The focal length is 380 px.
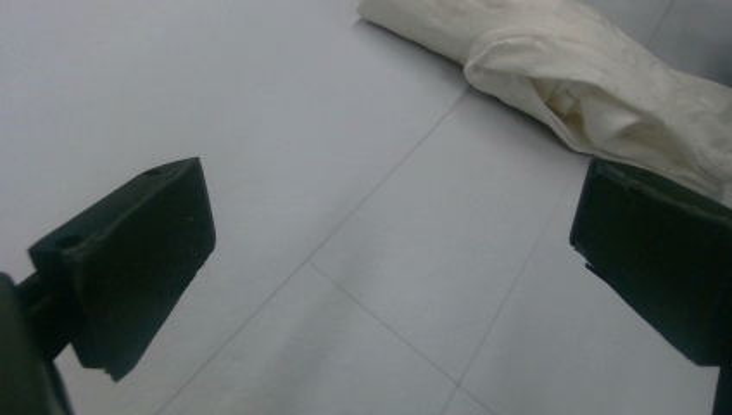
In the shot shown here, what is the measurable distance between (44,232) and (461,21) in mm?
264

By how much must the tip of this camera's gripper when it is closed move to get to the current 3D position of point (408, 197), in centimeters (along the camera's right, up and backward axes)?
(1.9, 0.1, -10.6)

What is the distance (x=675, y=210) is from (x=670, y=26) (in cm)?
42.5

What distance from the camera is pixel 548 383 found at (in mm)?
174

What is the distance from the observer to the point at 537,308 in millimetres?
191

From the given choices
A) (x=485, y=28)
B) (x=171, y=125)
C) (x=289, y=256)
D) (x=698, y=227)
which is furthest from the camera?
(x=485, y=28)

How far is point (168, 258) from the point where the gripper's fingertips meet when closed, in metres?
0.06

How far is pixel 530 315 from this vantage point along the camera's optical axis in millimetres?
189

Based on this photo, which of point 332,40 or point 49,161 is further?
point 332,40

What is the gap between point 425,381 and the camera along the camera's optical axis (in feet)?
0.56

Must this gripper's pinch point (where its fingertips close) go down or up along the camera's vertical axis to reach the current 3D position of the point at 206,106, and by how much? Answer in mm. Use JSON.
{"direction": "up", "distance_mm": 57}

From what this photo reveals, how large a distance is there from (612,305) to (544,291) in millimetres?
38

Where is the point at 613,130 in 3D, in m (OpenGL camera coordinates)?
(0.149, 0.046, -0.223)

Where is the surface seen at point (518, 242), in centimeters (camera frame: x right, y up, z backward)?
(8.5, -2.0, -20.9)

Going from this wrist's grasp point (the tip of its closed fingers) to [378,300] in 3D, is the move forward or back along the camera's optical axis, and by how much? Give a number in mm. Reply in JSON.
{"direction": "forward", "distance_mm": 75}

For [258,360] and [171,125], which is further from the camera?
[171,125]

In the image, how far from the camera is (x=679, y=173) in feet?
0.81

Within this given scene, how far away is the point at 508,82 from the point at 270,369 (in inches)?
8.59

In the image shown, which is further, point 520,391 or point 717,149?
point 717,149

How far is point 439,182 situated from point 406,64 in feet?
0.34

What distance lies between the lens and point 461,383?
170 mm

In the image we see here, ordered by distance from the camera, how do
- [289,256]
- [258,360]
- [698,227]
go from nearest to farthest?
1. [698,227]
2. [258,360]
3. [289,256]

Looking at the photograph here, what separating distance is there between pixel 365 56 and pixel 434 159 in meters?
0.10

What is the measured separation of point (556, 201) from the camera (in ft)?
0.75

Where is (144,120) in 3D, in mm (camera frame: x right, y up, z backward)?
(-130, 51, -218)

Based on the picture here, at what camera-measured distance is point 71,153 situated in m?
0.20

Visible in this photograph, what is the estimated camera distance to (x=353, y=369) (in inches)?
6.59
